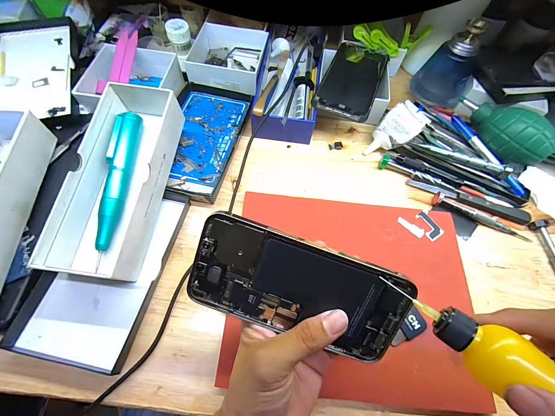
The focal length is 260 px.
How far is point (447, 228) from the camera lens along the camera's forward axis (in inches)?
11.83

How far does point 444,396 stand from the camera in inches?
8.71

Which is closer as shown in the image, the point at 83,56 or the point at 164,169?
the point at 164,169

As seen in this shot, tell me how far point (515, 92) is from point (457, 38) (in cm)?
11.4

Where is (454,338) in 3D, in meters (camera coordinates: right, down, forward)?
(0.104, 0.077, 0.152)

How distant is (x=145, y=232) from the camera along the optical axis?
0.862 feet

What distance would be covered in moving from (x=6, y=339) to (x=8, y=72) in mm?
324

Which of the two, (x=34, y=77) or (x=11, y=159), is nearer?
(x=11, y=159)

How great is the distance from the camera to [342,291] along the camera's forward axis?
18.8 centimetres

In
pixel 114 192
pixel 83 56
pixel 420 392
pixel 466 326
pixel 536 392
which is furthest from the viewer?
pixel 83 56

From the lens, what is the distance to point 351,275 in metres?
0.185

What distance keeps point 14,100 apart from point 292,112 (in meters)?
0.351

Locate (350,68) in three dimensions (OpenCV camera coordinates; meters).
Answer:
(0.104, -0.197, 0.368)

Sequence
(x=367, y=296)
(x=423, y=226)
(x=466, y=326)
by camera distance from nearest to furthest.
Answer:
(x=466, y=326) → (x=367, y=296) → (x=423, y=226)

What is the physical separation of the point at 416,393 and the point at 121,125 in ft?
1.296

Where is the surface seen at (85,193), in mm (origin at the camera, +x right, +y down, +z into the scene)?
(-197, -14, 267)

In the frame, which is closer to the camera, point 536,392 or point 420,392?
point 536,392

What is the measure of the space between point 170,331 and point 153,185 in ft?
0.471

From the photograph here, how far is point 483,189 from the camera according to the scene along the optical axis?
328 mm

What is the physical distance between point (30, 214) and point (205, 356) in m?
0.226

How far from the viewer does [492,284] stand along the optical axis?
284 millimetres

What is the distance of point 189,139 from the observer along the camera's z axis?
33.9 cm

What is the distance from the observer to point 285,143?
354mm
